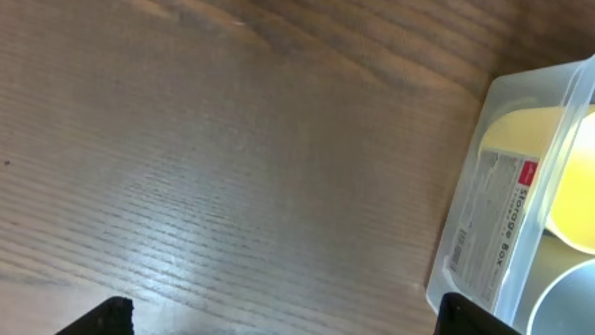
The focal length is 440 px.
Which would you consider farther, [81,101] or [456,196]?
[456,196]

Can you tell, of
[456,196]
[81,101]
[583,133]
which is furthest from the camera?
[456,196]

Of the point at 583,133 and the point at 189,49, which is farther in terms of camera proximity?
the point at 189,49

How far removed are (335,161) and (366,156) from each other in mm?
21

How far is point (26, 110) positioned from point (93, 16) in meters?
0.070

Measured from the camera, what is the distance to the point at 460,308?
87 millimetres

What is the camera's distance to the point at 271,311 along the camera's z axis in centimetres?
30.2

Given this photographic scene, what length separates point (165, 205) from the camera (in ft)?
0.918

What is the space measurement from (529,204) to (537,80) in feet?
0.277

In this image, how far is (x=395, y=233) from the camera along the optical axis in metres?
0.304

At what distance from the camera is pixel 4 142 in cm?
25.9

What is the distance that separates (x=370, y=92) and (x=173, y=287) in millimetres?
182

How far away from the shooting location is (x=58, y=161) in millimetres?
266

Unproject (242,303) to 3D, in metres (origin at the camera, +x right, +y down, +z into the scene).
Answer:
(-0.038, 0.092, 0.298)

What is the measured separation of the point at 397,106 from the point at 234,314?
177mm

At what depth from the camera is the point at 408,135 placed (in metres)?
0.293

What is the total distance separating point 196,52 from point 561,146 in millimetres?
203

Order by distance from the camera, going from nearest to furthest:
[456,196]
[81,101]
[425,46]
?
[81,101] → [425,46] → [456,196]

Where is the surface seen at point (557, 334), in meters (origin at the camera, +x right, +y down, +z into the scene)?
(0.148, 0.095, 0.255)

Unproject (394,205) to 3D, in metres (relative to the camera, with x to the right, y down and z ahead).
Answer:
(0.065, 0.026, 0.301)

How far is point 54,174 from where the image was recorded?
0.267m

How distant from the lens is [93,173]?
27.0cm

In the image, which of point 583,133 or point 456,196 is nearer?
point 583,133
